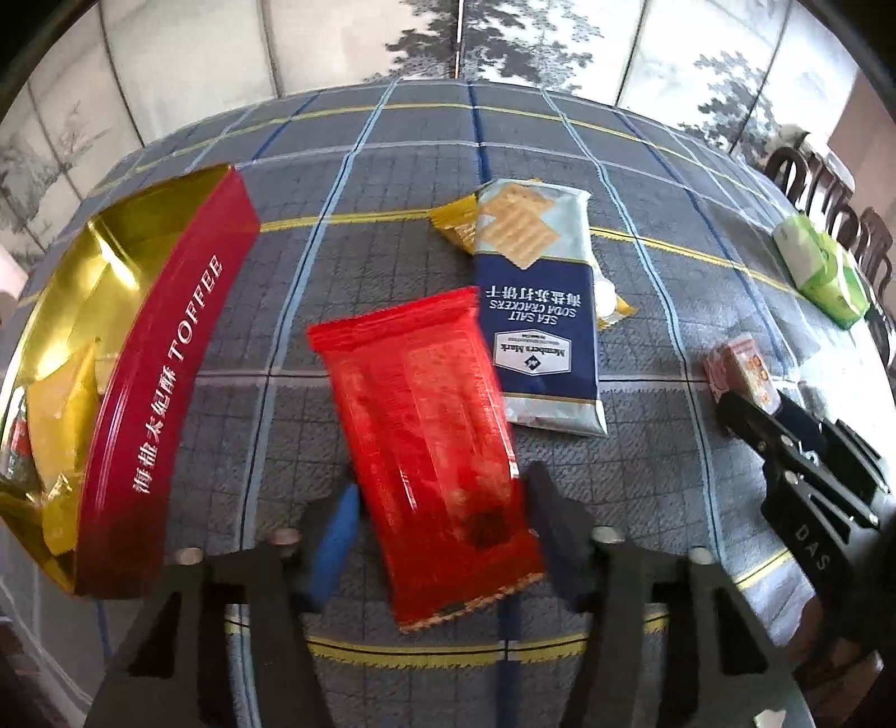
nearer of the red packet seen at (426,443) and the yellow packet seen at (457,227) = red packet
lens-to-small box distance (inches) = 5
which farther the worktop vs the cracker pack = worktop
